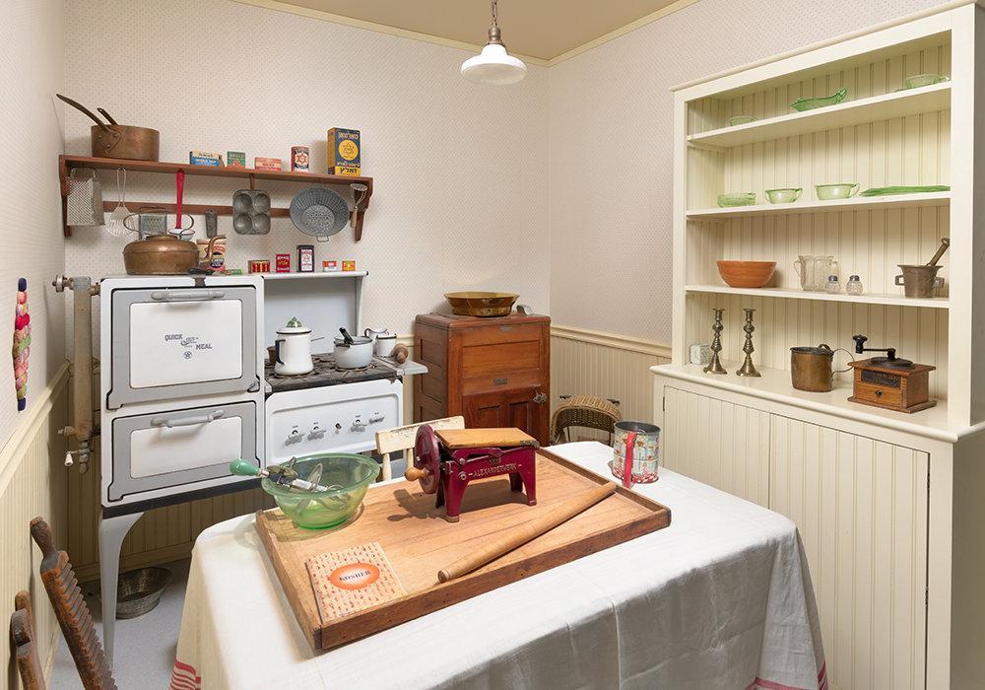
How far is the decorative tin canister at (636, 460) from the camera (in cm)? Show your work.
Endpoints: (628, 420), (628, 486)
Real size ~ 18.8 cm
Size in the image = 486 - 420 = 66 px
Focal length ~ 620 px
Depth = focal length * real size / size in the image = 620 * 18.8 / 66 = 176.6 cm
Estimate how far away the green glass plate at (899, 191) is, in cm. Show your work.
Endpoints: (859, 193), (949, 186)
Real size ~ 31.6 cm
Size in the image = sqrt((949 - 859)**2 + (193 - 186)**2) = 90 px
Depth = focal length * real size / size in the image = 620 * 31.6 / 90 = 217.7 cm
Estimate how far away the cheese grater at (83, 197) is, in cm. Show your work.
Endpoints: (85, 169), (85, 227)
Real size ~ 25.9 cm
Size in the image = 227 - 169 = 58 px
Depth = focal length * real size / size in the image = 620 * 25.9 / 58 = 276.9 cm
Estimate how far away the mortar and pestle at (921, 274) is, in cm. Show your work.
Endpoints: (941, 238), (923, 298)
Real size ~ 21.7 cm
Size in the image = sqrt((941 - 923)**2 + (298 - 238)**2) = 63 px
Depth = focal length * real size / size in the image = 620 * 21.7 / 63 = 213.6 cm
